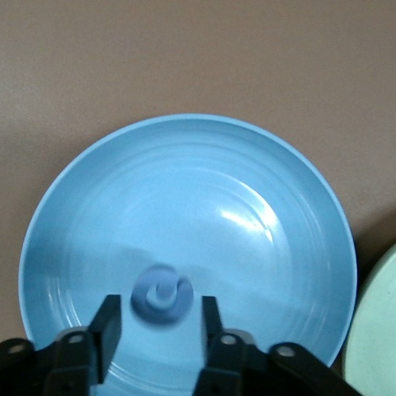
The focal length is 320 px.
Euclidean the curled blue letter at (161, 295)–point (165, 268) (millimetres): 17
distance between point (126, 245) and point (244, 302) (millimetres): 84
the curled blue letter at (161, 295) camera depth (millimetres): 195
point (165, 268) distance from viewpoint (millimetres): 200
